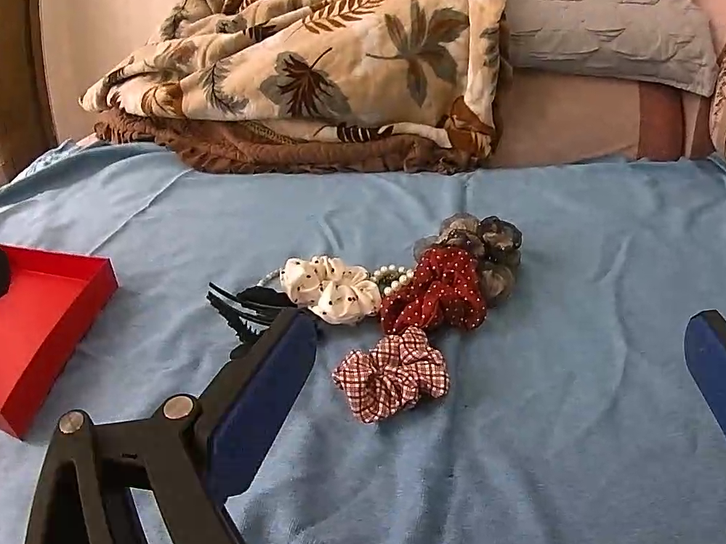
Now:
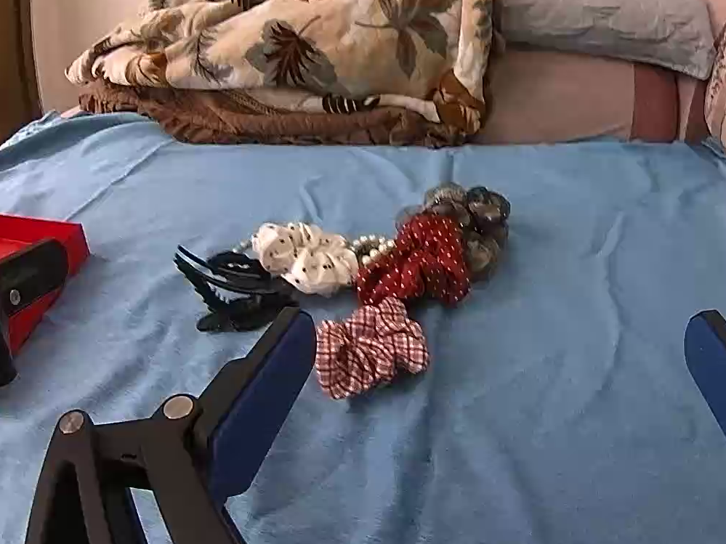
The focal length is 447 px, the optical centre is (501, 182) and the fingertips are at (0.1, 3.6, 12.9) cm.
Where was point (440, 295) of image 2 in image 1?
[458, 323]
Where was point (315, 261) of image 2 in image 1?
[340, 294]
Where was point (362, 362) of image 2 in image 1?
[389, 389]
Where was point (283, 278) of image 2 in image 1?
[310, 310]
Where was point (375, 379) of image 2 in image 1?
[401, 404]
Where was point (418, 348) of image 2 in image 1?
[439, 374]
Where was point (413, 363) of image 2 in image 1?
[436, 388]
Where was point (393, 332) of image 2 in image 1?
[416, 360]
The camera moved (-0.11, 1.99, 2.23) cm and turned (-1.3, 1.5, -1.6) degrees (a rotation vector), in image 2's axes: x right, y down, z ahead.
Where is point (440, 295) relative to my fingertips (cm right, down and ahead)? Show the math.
Match in image 1: (458, 323)
Lens distortion: too large to triangulate
Depth by eye ≈ 33.0 cm
Right of the camera ≈ -4.6 cm
Down from the camera ≈ 8.6 cm
Offset = (right, down, depth) − fingertips = (-4.6, 8.6, 33.0) − (0.1, 3.6, 12.9) = (-4.7, 5.0, 20.1) cm
Would closing now pinch that exact spot? no
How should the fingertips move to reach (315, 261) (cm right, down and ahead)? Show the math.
Match in image 1: (340, 294)
Lens distortion: too large to triangulate
Depth by eye ≈ 32.3 cm
Right of the camera ≈ -14.4 cm
Down from the camera ≈ 6.2 cm
Offset = (right, down, depth) − fingertips = (-14.4, 6.2, 32.3) − (0.1, 3.6, 12.9) = (-14.5, 2.6, 19.4) cm
Would closing now pinch that exact spot? no
